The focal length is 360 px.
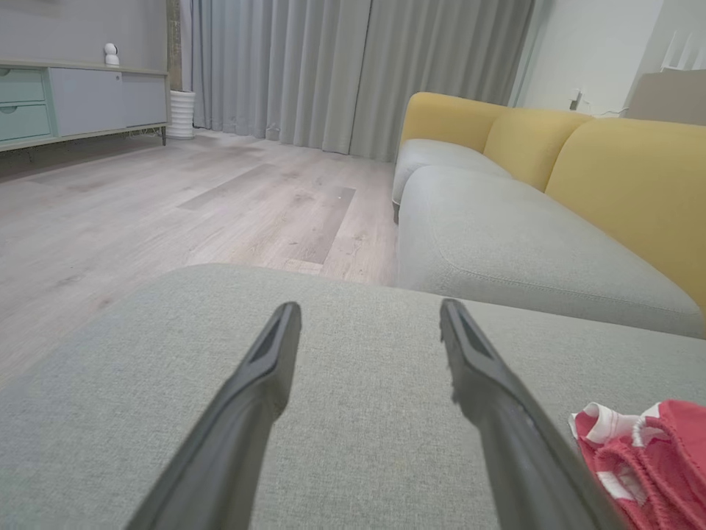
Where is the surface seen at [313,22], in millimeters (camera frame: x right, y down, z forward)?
(-355, -2205, 3328)

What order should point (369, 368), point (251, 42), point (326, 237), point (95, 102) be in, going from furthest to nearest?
1. point (251, 42)
2. point (95, 102)
3. point (326, 237)
4. point (369, 368)

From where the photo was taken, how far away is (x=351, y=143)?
3.739 meters

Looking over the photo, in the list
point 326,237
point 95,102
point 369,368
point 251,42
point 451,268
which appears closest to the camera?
point 369,368

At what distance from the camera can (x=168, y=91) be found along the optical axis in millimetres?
2680

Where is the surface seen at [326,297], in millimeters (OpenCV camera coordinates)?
(-30, 39, 424)

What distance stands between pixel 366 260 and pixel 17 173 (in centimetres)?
177.3

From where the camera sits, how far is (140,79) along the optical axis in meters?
2.359

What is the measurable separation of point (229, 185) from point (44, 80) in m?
0.940

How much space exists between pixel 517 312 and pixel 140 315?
1.428 ft

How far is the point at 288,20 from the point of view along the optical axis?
3.340m

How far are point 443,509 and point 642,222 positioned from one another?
1068 millimetres

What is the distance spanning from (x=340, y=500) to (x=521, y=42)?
4.028 metres

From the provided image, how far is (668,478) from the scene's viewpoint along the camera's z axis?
0.193 m

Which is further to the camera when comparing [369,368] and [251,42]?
[251,42]

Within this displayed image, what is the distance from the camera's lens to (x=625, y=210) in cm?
101.5

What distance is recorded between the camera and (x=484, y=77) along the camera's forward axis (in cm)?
338.3

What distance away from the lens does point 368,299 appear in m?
0.430

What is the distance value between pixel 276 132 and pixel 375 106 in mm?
1037

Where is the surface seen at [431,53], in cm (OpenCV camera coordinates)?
(72.6, -195.9, 334.8)

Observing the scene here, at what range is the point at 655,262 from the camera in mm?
854

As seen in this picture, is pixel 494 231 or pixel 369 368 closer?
pixel 369 368

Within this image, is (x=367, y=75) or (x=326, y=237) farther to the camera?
(x=367, y=75)
